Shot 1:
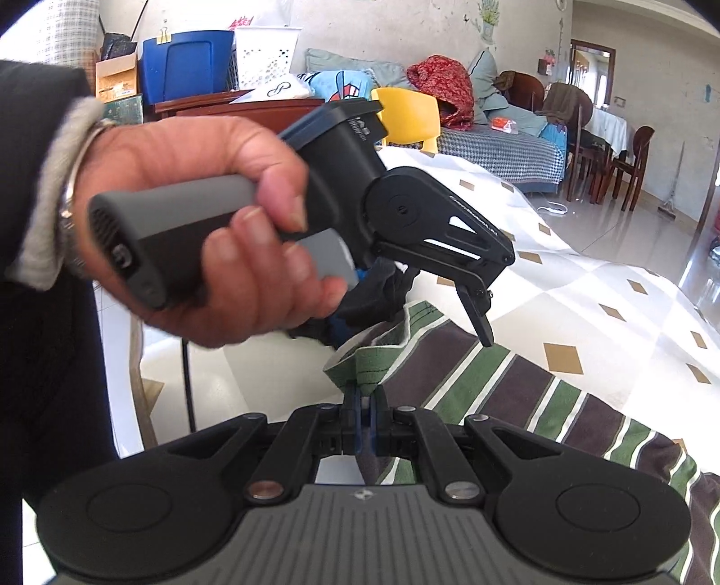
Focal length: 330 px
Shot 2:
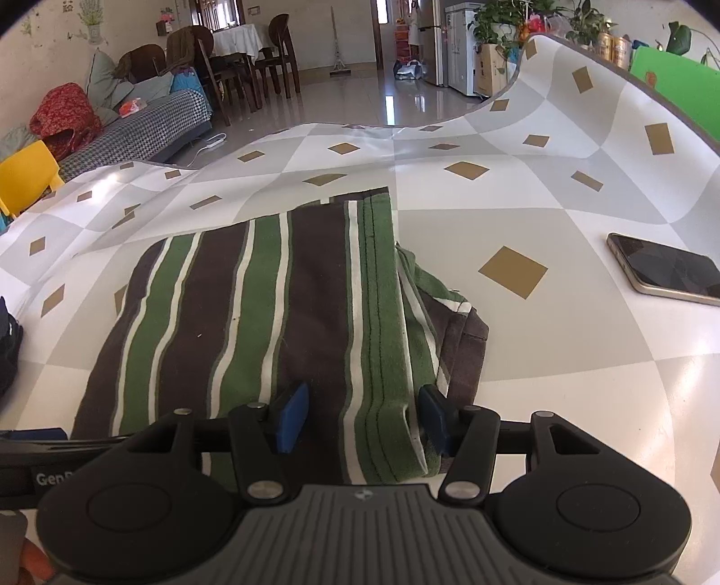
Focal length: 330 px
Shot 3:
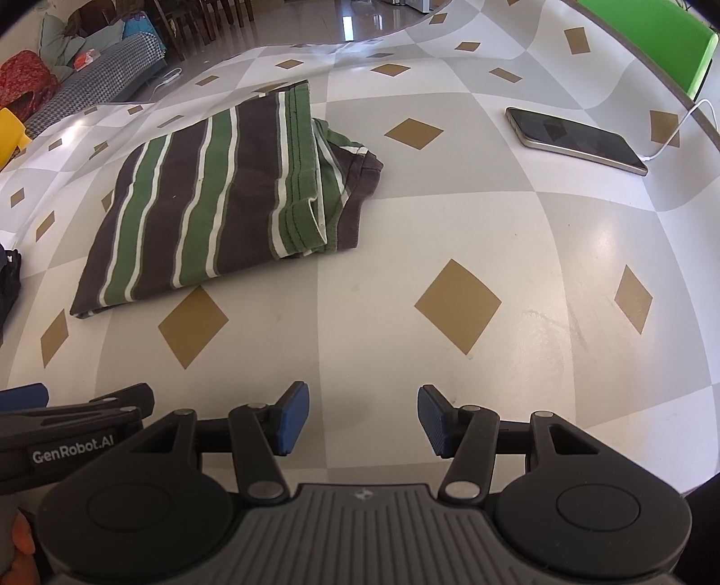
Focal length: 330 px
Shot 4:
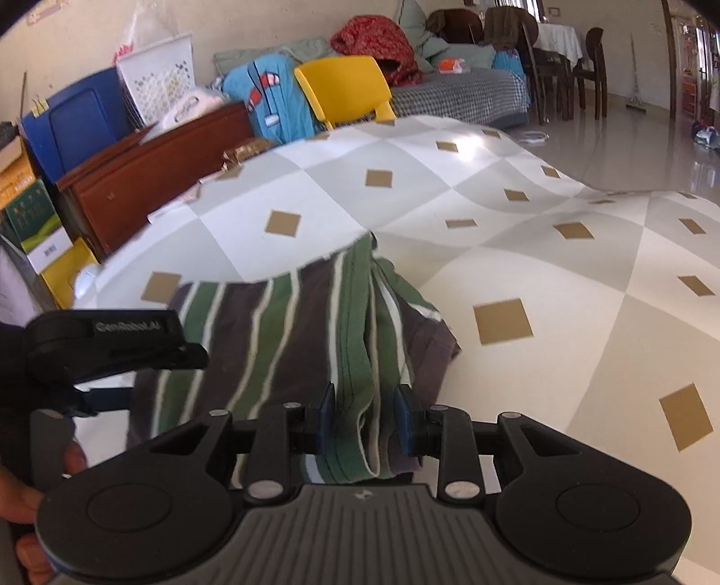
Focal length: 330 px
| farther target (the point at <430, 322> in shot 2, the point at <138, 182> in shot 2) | point at <138, 182> in shot 2 |
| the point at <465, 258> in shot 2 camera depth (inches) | 10.0 |
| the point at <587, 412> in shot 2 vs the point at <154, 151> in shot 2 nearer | point at <587, 412> in shot 2 |
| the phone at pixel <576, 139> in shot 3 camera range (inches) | 10.4 |
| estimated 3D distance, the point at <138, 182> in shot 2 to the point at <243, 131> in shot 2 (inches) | 53.7 |
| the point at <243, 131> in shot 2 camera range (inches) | 70.3 |
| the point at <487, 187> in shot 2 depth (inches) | 13.1 |
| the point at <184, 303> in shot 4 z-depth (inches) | 10.9 |
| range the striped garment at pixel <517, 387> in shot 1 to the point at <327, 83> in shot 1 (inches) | 38.7 |
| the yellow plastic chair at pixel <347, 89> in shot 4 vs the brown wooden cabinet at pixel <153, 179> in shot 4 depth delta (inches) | 5.7 |
